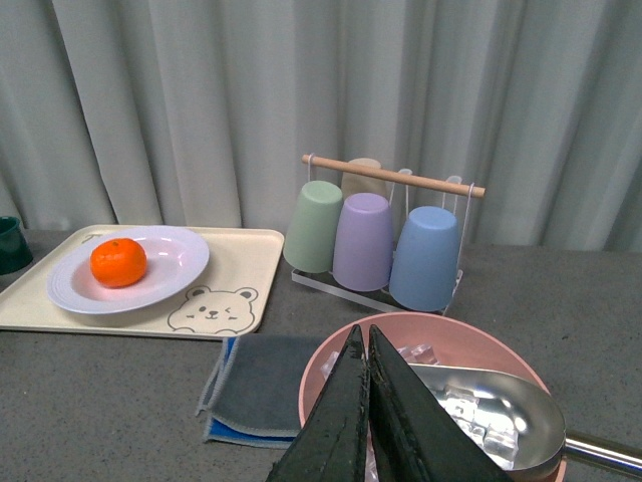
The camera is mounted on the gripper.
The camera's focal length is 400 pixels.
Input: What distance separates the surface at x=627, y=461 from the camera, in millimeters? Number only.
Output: 244
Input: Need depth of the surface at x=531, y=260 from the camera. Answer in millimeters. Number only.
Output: 669
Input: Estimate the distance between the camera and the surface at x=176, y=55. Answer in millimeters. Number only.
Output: 555
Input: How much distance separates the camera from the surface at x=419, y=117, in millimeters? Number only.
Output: 647
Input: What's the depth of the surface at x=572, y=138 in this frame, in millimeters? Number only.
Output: 621
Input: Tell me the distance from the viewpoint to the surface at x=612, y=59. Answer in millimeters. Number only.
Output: 577
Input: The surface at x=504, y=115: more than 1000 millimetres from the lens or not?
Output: No.
